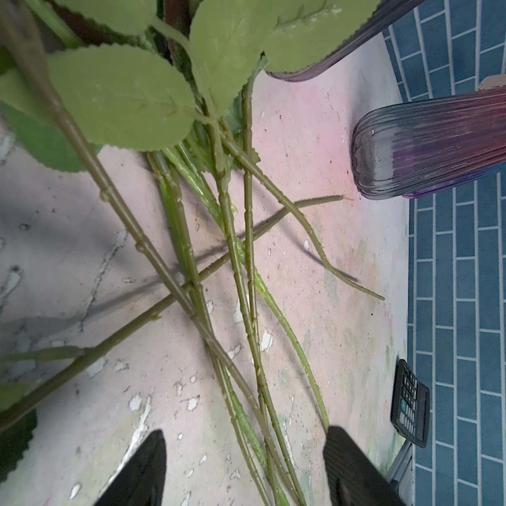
<question>Which word, left or right, makes 'the vase at pixel (423, 146) is not to the ___ of the gripper' false from the camera's view?</question>
<answer>Right.</answer>
<question>Someone told to hand over the right one of the stem at pixel (235, 150) and the vase at pixel (423, 146), as seen in this photo, gives the stem at pixel (235, 150). Was that wrong?</question>
<answer>Yes.</answer>
